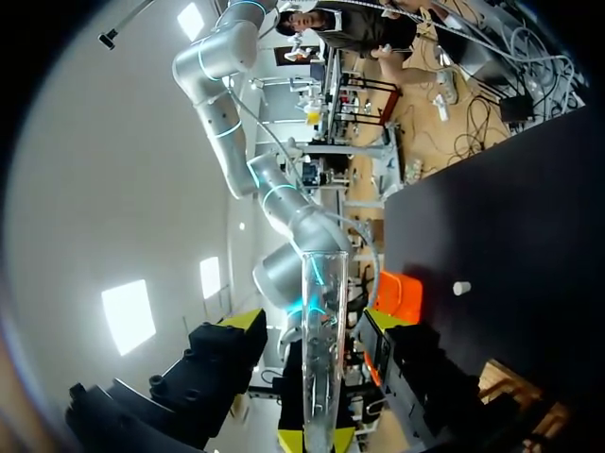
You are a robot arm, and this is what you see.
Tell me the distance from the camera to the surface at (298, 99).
5.03m, roughly.
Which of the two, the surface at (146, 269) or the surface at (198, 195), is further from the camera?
The surface at (198, 195) lies farther out.
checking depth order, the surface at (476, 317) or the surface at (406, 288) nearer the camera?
It looks like the surface at (476, 317) is nearer.
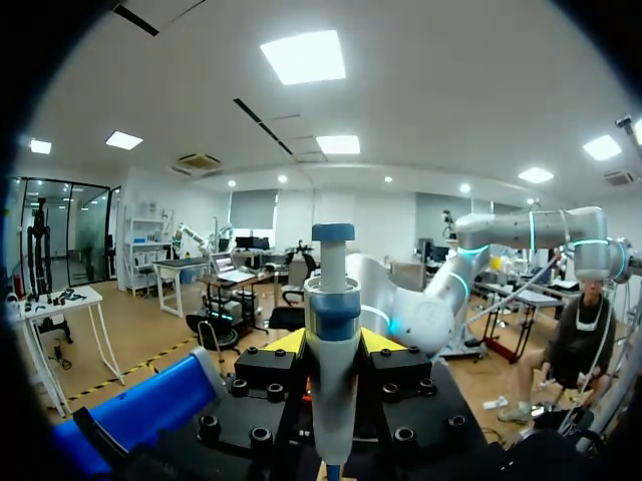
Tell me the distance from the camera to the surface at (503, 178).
3.08m, roughly.
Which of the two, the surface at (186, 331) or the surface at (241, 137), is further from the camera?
The surface at (241, 137) lies farther out.
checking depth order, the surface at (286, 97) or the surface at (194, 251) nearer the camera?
It looks like the surface at (286, 97) is nearer.
